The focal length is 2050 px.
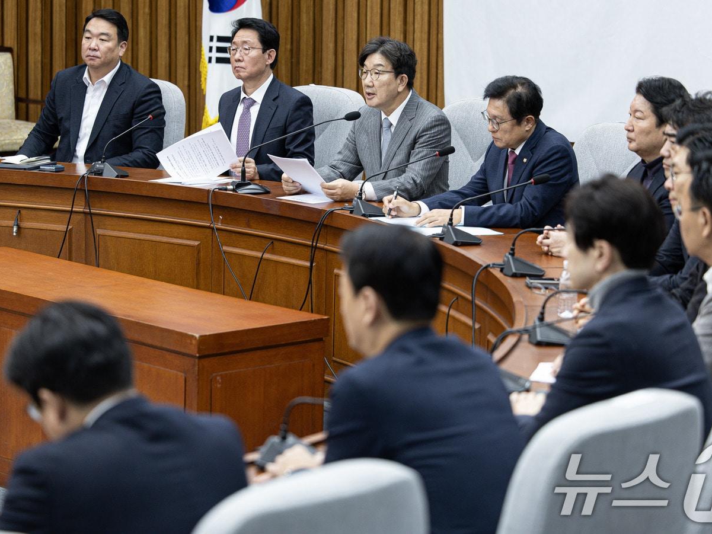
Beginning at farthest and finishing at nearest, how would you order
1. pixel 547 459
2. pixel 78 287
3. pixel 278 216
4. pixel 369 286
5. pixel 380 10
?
pixel 380 10 > pixel 278 216 > pixel 78 287 > pixel 369 286 > pixel 547 459

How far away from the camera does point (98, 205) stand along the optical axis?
8526mm

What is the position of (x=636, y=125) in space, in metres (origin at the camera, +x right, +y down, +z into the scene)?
(0.89, -0.45, 6.51)

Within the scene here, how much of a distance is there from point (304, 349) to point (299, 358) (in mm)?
36

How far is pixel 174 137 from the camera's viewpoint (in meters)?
10.4

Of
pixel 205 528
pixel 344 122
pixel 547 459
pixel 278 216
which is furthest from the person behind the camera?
pixel 344 122

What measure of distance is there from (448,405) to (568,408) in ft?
1.70

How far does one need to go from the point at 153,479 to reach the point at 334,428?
0.35 metres

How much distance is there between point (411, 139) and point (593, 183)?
190 inches

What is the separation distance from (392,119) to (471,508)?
577cm

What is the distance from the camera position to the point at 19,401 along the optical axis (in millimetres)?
5900

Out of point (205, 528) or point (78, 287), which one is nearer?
point (205, 528)

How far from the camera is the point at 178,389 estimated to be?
5.24m

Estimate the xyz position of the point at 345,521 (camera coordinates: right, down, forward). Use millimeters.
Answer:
(-11, 266, 2139)

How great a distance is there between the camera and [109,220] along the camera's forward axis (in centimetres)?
850

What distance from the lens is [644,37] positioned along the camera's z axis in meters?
9.40

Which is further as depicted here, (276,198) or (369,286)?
(276,198)

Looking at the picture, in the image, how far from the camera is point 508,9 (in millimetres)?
10704

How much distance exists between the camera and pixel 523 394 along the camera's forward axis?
3.70m

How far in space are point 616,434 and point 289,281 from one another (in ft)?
16.7

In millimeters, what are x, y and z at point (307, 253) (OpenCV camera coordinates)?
(-176, -50, 7510)

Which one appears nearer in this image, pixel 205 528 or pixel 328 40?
pixel 205 528

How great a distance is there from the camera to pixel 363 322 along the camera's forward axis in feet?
9.73
